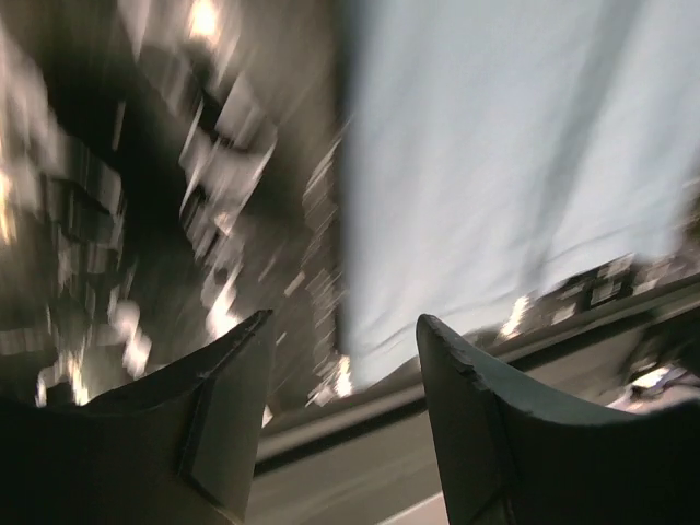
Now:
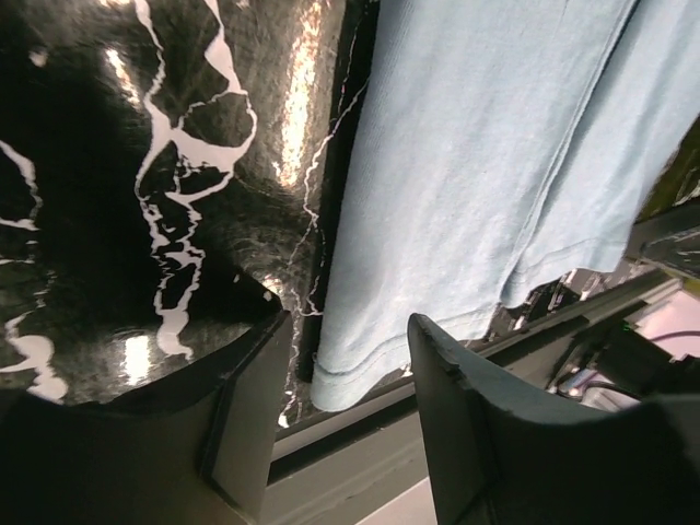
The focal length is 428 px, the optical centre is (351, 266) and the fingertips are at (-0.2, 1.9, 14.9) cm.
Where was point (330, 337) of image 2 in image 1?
[351, 319]
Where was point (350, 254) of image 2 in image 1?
[357, 246]
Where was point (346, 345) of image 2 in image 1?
[365, 324]
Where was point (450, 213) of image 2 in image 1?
[456, 207]
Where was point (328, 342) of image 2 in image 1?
[351, 323]
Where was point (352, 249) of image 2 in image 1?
[358, 242]
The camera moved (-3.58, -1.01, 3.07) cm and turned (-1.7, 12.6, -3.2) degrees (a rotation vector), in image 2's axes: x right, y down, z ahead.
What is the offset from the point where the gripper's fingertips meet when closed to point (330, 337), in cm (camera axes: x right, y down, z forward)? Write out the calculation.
In image 1: (351, 319)
Lens distortion: small
Corrected for the turn = (351, 319) rotated by (1.7, -12.6, 3.2) degrees = (253, 305)
Disparity in x = 253 - 330 = -77 px
Pixels from centre = 253 - 351 = -98 px
Depth = (focal length × move right - pixels from centre × move ahead) / disparity = (428 × (-3.58) - (-98) × 3.07) / (-77) = (-1532.24 - (-300.86)) / (-77) = -1231.38 / (-77) = 16.0 cm
Right of the camera = (x - centre x) × depth / focal length = (330 - 351) × 16.0 / 428 = -0.8 cm
Down from the camera = (y - centre y) × depth / focal length = (337 - 266) × 16.0 / 428 = 2.7 cm
Offset = (right, down, depth) - fingertips = (-0.8, 2.7, 16.0) - (-0.2, 1.9, 14.9) = (-0.6, 0.8, 1.1) cm
If I closed now, would that point be between the fingertips? maybe
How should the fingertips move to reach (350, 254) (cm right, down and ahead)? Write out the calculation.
In image 1: (357, 246)
Lens distortion: small
Corrected for the turn = (357, 246) rotated by (1.7, -12.6, 3.2) degrees = (263, 230)
Disparity in x = 263 - 350 = -87 px
Pixels from centre = 263 - 351 = -88 px
Depth = (focal length × move right - pixels from centre × move ahead) / disparity = (428 × (-3.58) - (-88) × 3.07) / (-87) = (-1532.24 - (-270.16)) / (-87) = -1262.08 / (-87) = 14.5 cm
Right of the camera = (x - centre x) × depth / focal length = (350 - 351) × 14.5 / 428 = 0.0 cm
Down from the camera = (y - centre y) × depth / focal length = (254 - 266) × 14.5 / 428 = -0.4 cm
Offset = (right, down, depth) - fingertips = (0.0, -0.4, 14.5) - (-0.2, 1.9, 14.9) = (0.2, -2.3, -0.4) cm
If I closed now, would that point be between the fingertips? no
